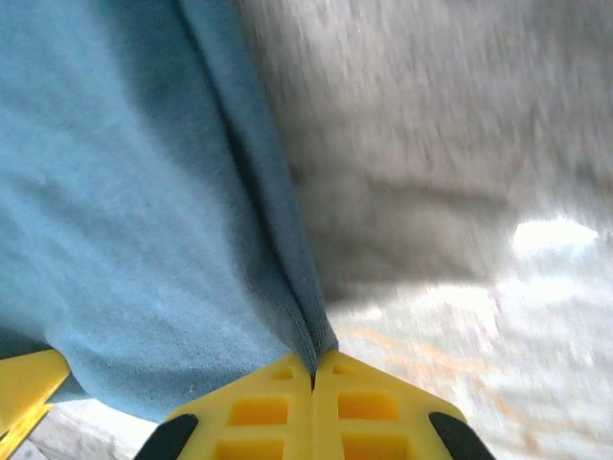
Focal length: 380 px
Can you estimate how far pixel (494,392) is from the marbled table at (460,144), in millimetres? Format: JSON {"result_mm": 76}
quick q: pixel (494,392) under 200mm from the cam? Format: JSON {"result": true}
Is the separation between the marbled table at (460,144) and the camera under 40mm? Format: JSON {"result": false}
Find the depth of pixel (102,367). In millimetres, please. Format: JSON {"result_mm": 178}
